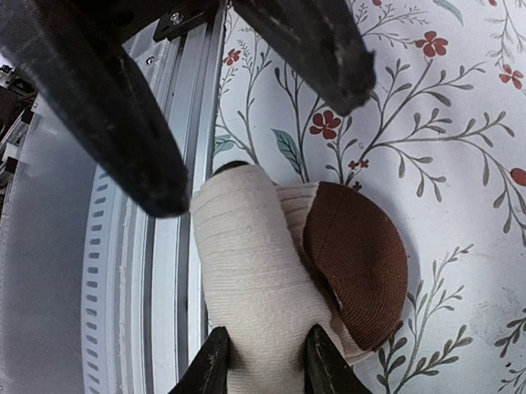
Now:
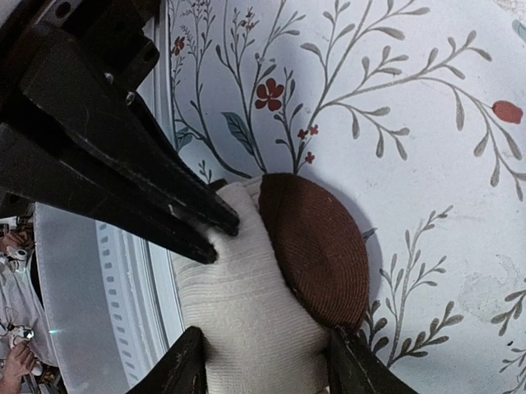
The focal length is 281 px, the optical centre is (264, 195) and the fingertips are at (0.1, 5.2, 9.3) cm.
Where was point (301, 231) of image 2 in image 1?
[352, 241]
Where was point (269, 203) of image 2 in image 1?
[323, 210]
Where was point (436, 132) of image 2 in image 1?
[467, 184]
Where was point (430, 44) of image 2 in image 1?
[470, 114]
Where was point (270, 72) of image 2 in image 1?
[329, 105]
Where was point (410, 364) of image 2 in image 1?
[421, 383]
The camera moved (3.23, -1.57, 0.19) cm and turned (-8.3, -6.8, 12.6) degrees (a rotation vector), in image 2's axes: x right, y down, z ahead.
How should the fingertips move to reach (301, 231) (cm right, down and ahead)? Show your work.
Same point in image 1: (352, 241)
Lens distortion: small
Corrected for the turn = (352, 241) rotated by (8.3, 6.8, -12.6) degrees = (393, 177)
Parallax in x = 393 - 301 = 92 px
Pixels from centre = 393 - 264 = 129 px
Depth = (focal length × move right - pixels from centre × move ahead) / parallax = (281 × 3.23 - 129 × 0.19) / 92 = (907.63 - 24.51) / 92 = 883.12 / 92 = 9.6 cm
Right of the camera = (x - centre x) × depth / focal length = (301 - 264) × 9.6 / 281 = 1.3 cm
Down from the camera = (y - centre y) × depth / focal length = (231 - 195) × 9.6 / 281 = 1.2 cm
From the fingertips = (right, down, depth) - fingertips = (1.3, 1.2, 9.6) - (0.1, 5.2, 9.3) = (1.2, -4.0, 0.3) cm
Is that point where the fingertips would close? no
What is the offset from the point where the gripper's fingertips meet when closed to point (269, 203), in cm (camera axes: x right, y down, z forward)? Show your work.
Same point in image 1: (323, 210)
Lens distortion: small
Corrected for the turn = (323, 210) rotated by (8.3, 6.8, -12.6) degrees = (357, 152)
Parallax in x = 357 - 269 = 88 px
Pixels from centre = 357 - 264 = 93 px
Depth = (focal length × move right - pixels from centre × move ahead) / parallax = (281 × 3.23 - 93 × 0.19) / 88 = (907.63 - 17.67) / 88 = 889.96 / 88 = 10.1 cm
Right of the camera = (x - centre x) × depth / focal length = (269 - 264) × 10.1 / 281 = 0.2 cm
Down from the camera = (y - centre y) × depth / focal length = (203 - 195) × 10.1 / 281 = 0.3 cm
From the fingertips = (right, down, depth) - fingertips = (0.2, 0.3, 10.1) - (0.1, 5.2, 9.3) = (0.1, -4.9, 0.8) cm
Is that point where the fingertips would close? no
